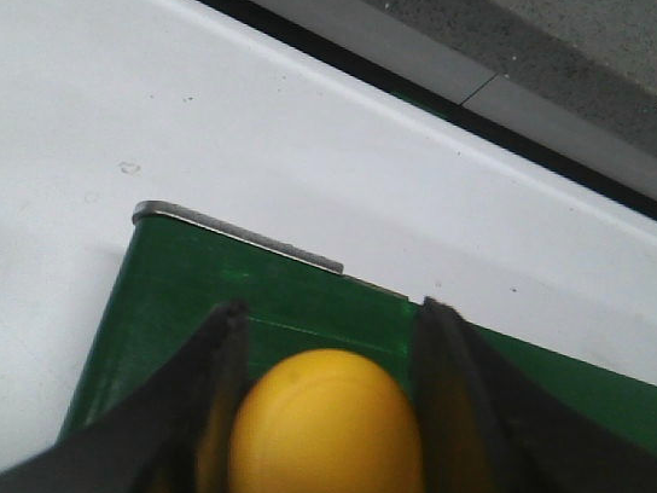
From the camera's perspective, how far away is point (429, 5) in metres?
0.311

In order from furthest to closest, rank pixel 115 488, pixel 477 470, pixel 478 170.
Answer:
pixel 478 170, pixel 477 470, pixel 115 488

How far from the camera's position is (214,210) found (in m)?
0.298

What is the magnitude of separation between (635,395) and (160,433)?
26.7cm

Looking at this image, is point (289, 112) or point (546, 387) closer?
point (546, 387)

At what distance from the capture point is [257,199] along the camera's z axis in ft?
1.022

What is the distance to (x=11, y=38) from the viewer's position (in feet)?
0.924

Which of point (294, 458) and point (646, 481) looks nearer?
point (646, 481)

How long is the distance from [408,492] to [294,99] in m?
0.273

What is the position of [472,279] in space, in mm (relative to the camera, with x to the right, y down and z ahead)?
(86, 20, 357)

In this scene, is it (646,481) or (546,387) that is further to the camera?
(546,387)

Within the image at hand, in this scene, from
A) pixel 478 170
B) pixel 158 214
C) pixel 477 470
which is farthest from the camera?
pixel 478 170

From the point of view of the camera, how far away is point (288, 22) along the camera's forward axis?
1.170 ft

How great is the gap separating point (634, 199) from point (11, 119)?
416mm

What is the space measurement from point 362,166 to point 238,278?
156 millimetres

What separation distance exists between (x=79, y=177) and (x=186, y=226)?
9.2 centimetres

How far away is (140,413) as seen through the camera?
0.262 ft

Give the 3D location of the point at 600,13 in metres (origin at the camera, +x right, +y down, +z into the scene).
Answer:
(0.160, -0.137, 0.343)

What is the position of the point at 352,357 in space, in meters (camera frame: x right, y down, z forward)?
(0.004, 0.021, 0.114)

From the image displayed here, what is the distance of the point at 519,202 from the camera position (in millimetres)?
397

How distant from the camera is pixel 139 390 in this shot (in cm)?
8.7

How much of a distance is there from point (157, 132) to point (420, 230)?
159 mm

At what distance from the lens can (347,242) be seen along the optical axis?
1.072 feet
